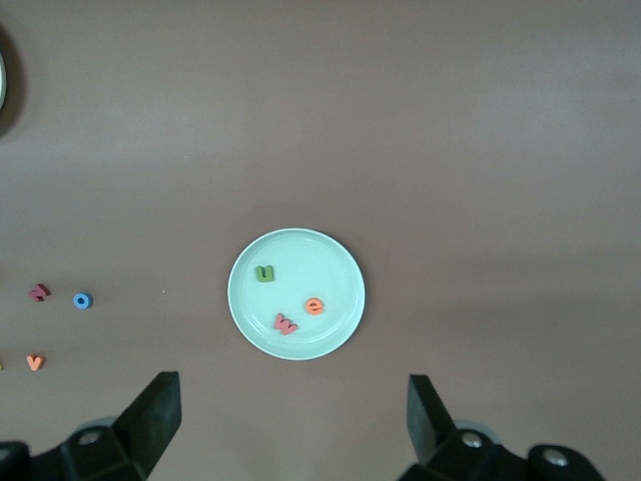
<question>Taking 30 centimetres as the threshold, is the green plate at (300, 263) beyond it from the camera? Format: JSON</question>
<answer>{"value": true}</answer>
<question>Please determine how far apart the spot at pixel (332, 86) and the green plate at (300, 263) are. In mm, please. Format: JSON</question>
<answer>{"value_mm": 251}</answer>
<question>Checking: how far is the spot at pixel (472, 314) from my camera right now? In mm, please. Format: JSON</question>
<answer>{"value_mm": 575}</answer>
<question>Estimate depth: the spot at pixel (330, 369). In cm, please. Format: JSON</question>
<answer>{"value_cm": 60.5}</answer>
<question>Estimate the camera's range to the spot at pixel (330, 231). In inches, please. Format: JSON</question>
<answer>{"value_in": 22.2}</answer>
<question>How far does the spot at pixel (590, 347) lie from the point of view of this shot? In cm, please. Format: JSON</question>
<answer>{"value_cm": 57.2}</answer>
